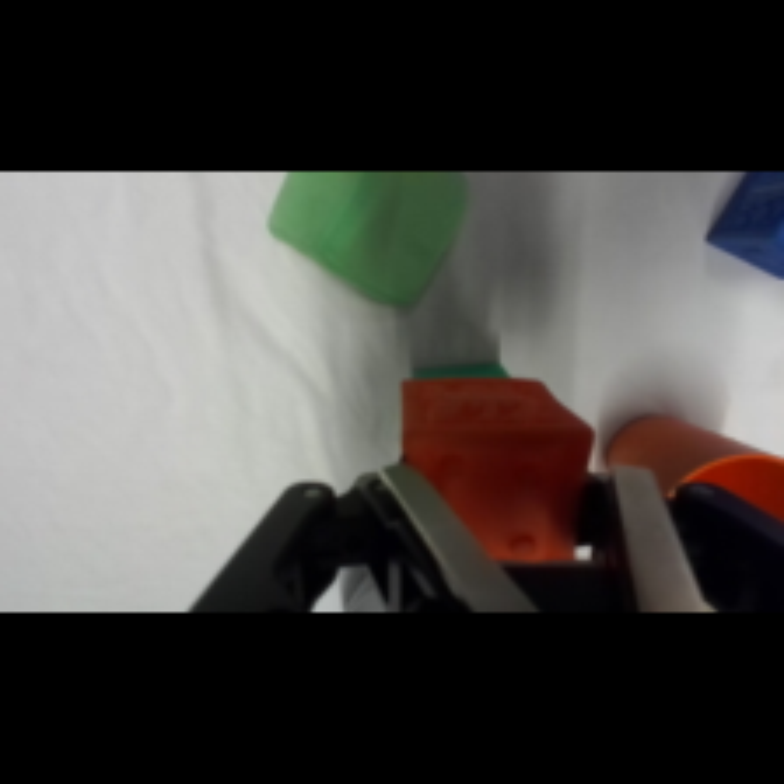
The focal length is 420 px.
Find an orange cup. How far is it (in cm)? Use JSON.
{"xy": [691, 460], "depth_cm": 21.6}
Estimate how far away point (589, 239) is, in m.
0.251
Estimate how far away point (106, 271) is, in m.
0.268
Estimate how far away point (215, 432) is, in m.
0.297
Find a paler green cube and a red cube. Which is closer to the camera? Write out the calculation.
Paler green cube: at (372, 229), depth: about 21.6 cm
Red cube: at (495, 460), depth: about 12.4 cm
Depths: 12.4 < 21.6
Answer: red cube
